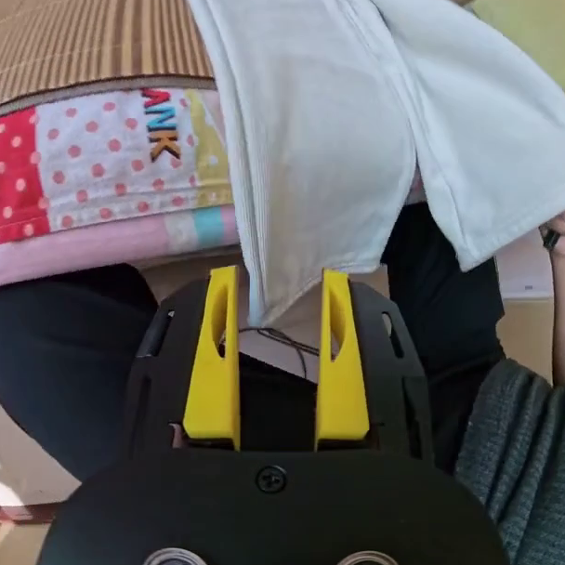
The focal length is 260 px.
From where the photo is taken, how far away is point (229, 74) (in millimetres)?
222

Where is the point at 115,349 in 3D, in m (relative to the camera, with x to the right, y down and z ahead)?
(-0.148, 0.061, 0.203)

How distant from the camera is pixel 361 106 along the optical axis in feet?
1.03

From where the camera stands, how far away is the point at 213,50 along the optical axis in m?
0.21

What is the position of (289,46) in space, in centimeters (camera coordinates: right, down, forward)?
(0.8, -31.3, 26.5)

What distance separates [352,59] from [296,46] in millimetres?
107

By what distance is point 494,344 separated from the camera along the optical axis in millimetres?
459

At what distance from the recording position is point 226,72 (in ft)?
0.72

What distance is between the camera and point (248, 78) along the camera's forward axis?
0.23 metres

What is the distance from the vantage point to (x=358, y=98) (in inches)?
12.35

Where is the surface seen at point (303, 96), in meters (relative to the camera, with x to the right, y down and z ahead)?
(0.026, -0.231, 0.278)

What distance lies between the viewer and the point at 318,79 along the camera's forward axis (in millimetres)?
286

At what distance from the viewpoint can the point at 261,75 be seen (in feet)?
0.80
